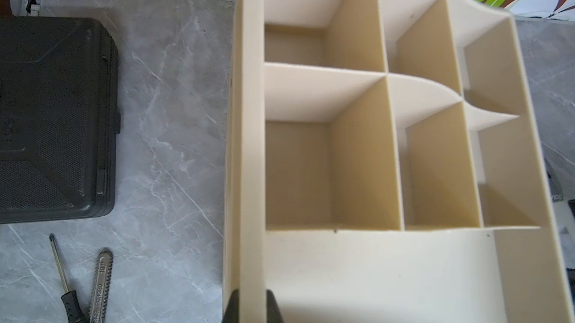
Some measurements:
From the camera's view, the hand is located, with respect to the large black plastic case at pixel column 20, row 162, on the right.
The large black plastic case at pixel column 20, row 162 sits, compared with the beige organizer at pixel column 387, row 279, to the left in the photo.
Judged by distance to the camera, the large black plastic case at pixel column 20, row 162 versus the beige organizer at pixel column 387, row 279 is farther.
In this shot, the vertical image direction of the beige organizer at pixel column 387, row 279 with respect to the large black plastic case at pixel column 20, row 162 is down.
